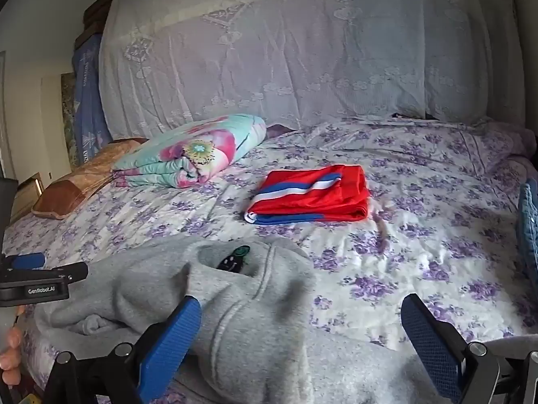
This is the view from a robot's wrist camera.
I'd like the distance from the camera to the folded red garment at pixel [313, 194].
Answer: 0.451 m
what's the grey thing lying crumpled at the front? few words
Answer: a grey sweatshirt or similar garment
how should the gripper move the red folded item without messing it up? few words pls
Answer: support from below, keep it level
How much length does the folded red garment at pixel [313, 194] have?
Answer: 0.219 m
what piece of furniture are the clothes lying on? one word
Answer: bed
